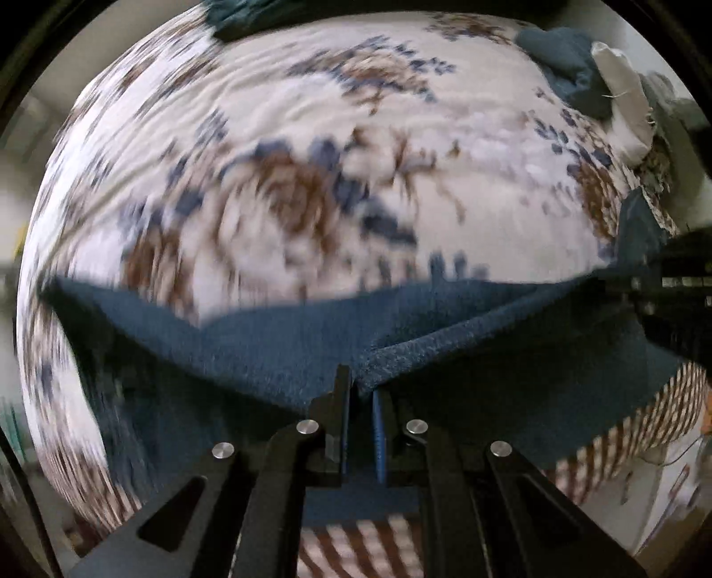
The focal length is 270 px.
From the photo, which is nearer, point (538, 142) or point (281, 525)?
point (281, 525)

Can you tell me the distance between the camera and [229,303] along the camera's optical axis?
0.797 feet

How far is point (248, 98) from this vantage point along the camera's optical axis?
0.29m

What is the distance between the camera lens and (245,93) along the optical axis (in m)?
0.29

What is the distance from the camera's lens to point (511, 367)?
183 millimetres

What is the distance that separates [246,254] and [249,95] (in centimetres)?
26.3

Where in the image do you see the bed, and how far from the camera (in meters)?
[312, 111], 0.273 meters

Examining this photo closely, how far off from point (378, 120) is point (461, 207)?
0.14m

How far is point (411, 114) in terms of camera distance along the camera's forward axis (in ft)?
0.85

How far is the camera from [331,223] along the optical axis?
0.824 feet

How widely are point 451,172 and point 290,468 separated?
0.29m

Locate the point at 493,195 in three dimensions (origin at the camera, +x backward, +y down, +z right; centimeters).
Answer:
(-24.6, -11.3, 14.6)

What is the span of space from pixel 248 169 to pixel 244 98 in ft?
0.51

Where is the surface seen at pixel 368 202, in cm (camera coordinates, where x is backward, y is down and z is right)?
(-25.3, -9.7, 1.1)

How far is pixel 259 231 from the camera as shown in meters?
0.25

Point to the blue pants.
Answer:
(285, 338)

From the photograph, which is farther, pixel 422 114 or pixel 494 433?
pixel 422 114

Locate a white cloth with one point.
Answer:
(622, 84)

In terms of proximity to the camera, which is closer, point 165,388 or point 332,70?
point 165,388

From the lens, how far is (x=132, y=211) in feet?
0.91
